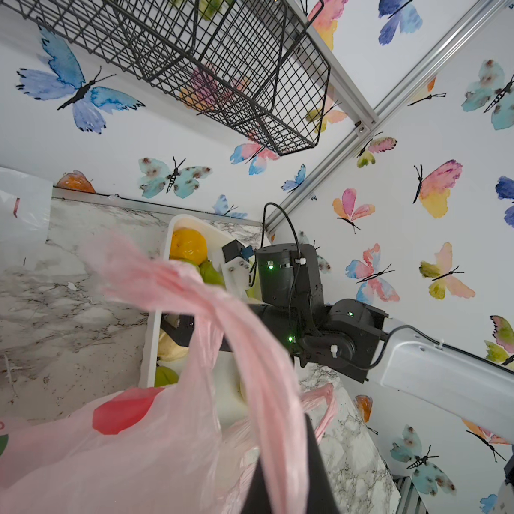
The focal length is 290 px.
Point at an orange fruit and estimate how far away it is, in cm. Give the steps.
Pixel: (188, 247)
Edge pixels: (171, 243), (207, 249)
Span in the image = √((207 − 171)² + (249 − 243)²) = 36 px
Real span ≈ 5.9 cm
Distance from the camera = focal length × real span / span in the image = 290 × 5.9 / 36 = 47.5 cm
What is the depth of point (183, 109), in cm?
47.3
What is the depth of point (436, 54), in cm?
63.5
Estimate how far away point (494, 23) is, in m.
0.60
